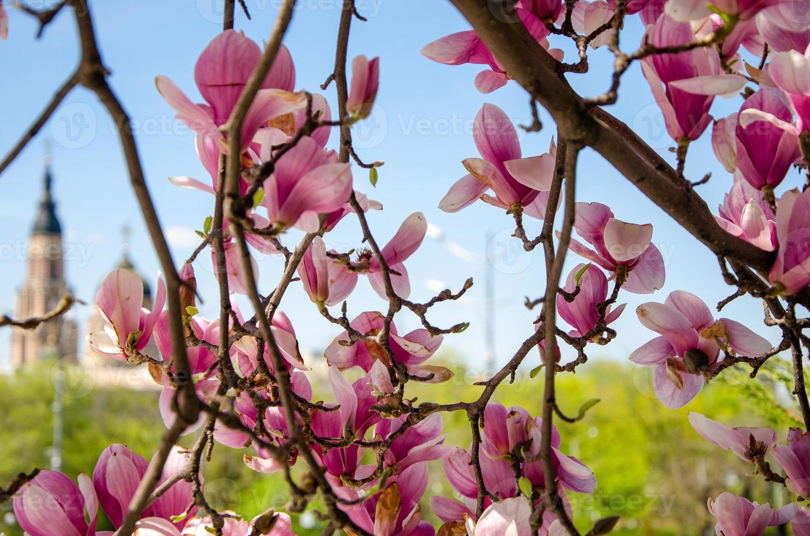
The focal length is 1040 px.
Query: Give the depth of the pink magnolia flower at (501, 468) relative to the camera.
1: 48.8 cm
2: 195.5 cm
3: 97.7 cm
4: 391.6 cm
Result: 3
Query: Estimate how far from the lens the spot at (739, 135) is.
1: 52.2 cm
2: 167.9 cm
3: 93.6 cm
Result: 3
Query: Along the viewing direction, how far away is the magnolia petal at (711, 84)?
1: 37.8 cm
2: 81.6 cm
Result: 2
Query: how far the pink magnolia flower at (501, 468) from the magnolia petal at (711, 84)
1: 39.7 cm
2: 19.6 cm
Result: 1
